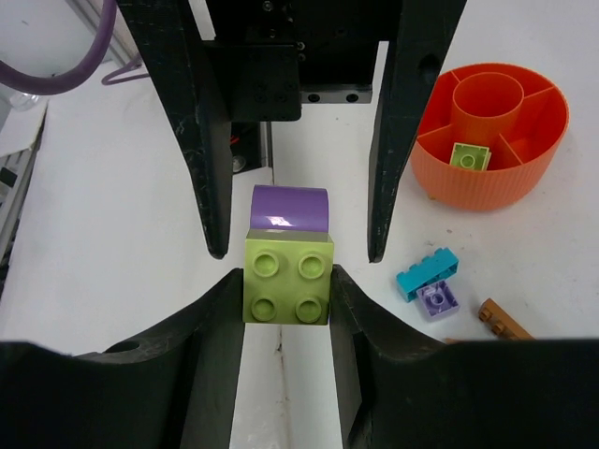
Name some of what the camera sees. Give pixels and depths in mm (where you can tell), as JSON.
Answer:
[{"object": "pale yellow-green brick", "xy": [287, 279], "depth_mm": 131}, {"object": "orange dish", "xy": [524, 154]}, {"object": "brown brick", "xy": [500, 319], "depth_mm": 334}, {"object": "small purple brick", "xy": [439, 299], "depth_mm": 376}, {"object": "teal brick", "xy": [426, 272], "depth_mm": 374}]

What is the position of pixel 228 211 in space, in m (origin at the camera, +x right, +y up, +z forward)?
(-0.033, 0.007, 0.171)

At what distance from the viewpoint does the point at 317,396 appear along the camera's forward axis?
374 millimetres

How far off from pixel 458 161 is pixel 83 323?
51.1 cm

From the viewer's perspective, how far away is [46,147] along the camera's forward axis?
28.89 inches

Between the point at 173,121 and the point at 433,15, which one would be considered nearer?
the point at 433,15

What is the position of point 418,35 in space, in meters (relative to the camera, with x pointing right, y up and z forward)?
(0.039, 0.064, 0.122)

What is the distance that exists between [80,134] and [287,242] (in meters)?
0.752

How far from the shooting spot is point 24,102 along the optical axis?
79.9 centimetres

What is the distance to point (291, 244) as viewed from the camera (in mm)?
131

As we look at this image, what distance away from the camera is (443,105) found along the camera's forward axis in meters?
0.427

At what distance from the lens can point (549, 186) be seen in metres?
0.414

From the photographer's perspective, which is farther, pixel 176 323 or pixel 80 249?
pixel 80 249

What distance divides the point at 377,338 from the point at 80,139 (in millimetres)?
797

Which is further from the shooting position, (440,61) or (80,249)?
(80,249)

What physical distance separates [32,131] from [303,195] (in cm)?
83.2

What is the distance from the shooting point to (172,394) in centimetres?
6.3

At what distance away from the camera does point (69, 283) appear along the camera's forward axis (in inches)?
21.38
